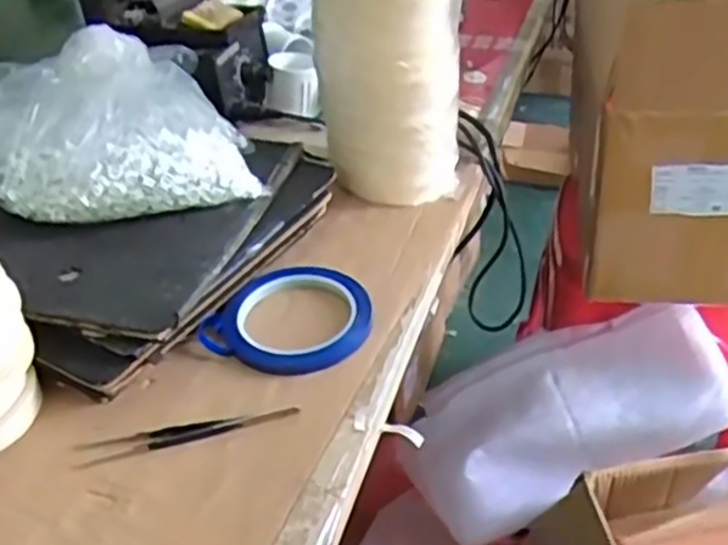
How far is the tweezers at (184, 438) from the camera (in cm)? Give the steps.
Edge pixels: (90, 448), (288, 408)
True size parallel to the image plane ≈ 12.2 cm
Size in the image = √((288 - 90)² + (448 - 408)²) = 202 px
Focal length ≈ 780 px
Depth = focal length × true size / size in the image = 780 × 12.2 / 202 = 47.1 cm
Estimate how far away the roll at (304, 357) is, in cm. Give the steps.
Edge pixels: (197, 329), (372, 329)
True size parallel to the image plane ≈ 12.1 cm
Size in the image = 372 - 197 = 175 px
Depth = focal length × true size / size in the image = 780 × 12.1 / 175 = 53.9 cm
